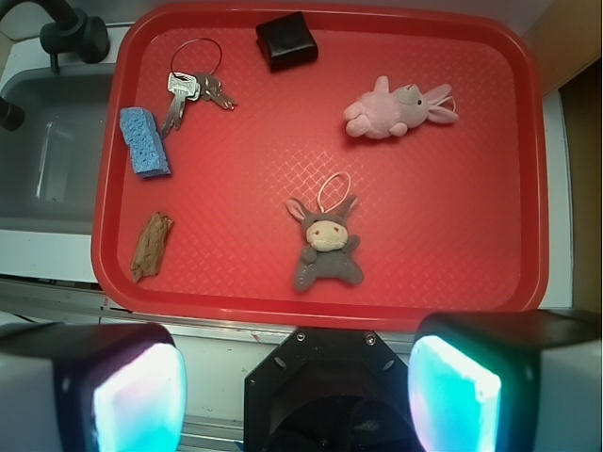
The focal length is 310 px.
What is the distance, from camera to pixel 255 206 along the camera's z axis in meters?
0.283

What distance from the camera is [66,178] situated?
0.311 m

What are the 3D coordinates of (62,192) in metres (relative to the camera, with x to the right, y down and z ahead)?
(-0.232, -0.040, 0.310)

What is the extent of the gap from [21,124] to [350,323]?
40.4 cm

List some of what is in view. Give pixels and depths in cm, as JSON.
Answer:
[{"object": "grey bunny", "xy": [326, 243], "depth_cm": 24.5}, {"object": "keys", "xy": [193, 89], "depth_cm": 28.9}, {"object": "red tray", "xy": [528, 187], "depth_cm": 27.1}, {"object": "pink bunny", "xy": [396, 110], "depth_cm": 26.0}]

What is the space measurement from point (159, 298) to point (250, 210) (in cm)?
11.3

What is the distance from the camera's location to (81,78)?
315mm

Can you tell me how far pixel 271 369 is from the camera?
0.257 m

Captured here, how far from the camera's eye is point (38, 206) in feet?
1.018

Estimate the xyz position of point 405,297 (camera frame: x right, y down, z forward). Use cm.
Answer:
(10.5, 5.9, 27.1)

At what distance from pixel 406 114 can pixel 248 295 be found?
8.22 inches

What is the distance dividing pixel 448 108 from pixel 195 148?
24.1cm

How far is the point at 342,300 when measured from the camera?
0.898ft

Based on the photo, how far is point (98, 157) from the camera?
308 mm

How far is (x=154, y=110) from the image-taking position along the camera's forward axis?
0.298 metres
